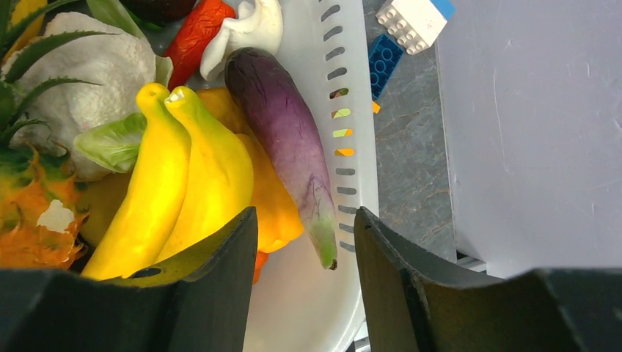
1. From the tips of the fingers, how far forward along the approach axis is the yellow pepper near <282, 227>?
1.1 inches.
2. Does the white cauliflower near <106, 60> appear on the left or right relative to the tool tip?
Left.
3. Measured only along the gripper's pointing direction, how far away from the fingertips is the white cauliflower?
3.2 inches.
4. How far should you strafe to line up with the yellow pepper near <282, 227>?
0.7 inches to the left.
